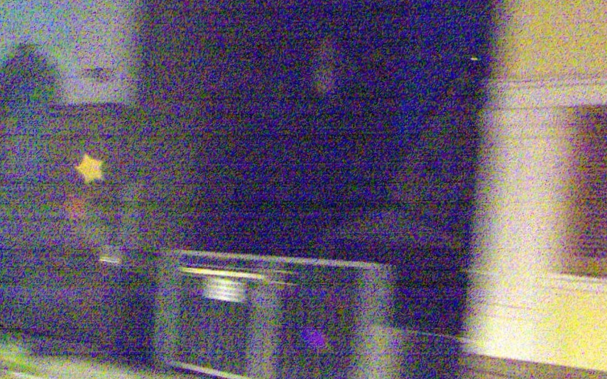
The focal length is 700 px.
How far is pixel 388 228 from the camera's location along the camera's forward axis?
44.4 ft

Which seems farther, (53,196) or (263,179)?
(263,179)

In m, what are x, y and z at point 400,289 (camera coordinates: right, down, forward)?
(1.72, 1.77, 13.25)

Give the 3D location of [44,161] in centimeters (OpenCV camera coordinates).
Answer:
(-381, -43, 995)

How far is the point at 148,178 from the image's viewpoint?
1020 centimetres

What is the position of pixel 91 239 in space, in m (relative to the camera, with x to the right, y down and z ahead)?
(-2.89, 0.64, 9.24)

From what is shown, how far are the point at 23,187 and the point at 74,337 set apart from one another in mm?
2310

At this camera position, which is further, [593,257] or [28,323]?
[28,323]

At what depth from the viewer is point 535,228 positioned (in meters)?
7.41

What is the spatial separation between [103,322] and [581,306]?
18.4ft

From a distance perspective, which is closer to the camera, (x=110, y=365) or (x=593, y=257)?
(x=593, y=257)

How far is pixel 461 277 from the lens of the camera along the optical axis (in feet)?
42.3

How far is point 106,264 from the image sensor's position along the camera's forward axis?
907cm

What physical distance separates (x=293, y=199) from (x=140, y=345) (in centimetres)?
651

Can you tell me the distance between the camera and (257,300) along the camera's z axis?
8358 millimetres

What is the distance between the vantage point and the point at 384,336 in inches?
303

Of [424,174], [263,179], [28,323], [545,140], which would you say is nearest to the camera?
[545,140]

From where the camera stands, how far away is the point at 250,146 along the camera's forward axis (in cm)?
1340

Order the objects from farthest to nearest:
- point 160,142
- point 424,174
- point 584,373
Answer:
point 424,174, point 160,142, point 584,373

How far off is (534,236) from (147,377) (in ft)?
14.5

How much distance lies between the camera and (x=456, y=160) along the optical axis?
32731 millimetres

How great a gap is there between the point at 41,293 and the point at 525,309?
6.15 m

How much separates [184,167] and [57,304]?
310 centimetres
